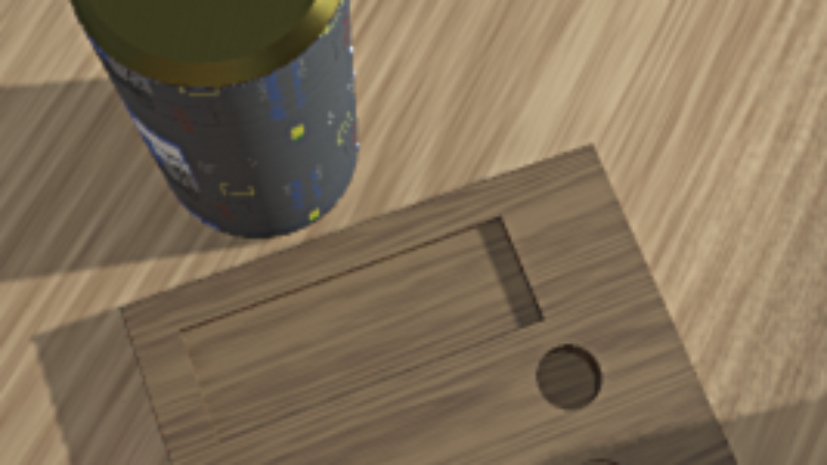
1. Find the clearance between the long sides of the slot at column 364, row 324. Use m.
0.04 m
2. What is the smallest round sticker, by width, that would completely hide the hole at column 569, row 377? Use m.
0.02 m
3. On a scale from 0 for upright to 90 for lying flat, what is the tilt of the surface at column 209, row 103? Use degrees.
0°
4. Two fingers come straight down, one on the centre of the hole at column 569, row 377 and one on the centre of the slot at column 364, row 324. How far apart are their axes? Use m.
0.07 m
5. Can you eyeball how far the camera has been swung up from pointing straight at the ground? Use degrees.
18°
